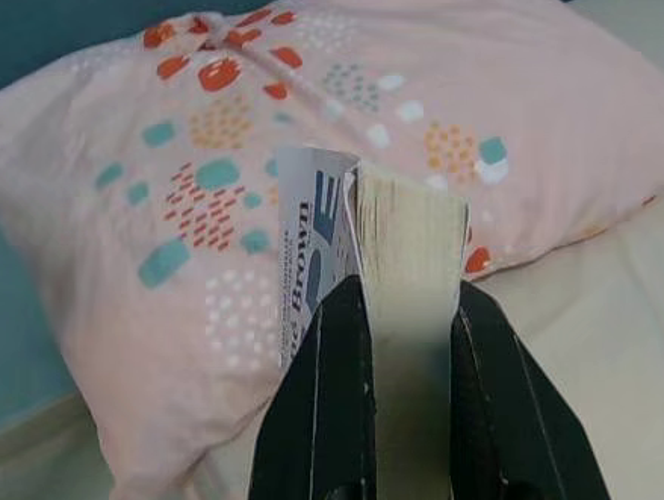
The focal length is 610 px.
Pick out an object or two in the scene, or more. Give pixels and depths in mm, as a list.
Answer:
- book (397, 255): 92 mm

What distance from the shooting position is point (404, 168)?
1.589ft

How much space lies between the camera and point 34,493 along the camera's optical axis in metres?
0.904

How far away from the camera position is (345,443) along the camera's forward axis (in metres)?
0.070

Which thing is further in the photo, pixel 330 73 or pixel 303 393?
pixel 330 73

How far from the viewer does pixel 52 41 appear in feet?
1.836

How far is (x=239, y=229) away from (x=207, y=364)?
94 mm

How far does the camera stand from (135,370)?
0.436m

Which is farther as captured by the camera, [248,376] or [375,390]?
[248,376]

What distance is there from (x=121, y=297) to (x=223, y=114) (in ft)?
0.532

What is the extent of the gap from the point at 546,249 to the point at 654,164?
0.148 metres

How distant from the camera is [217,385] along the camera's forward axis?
0.427 meters

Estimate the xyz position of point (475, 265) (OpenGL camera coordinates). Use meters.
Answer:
(0.117, -0.013, -0.507)

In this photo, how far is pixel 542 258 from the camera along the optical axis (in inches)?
21.91

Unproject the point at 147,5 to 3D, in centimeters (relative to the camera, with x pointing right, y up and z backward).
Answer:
(-17.5, 23.2, -58.6)

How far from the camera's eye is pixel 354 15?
576mm

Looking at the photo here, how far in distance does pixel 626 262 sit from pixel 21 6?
569 mm

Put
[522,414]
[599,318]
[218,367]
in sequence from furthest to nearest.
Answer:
[599,318] > [218,367] > [522,414]
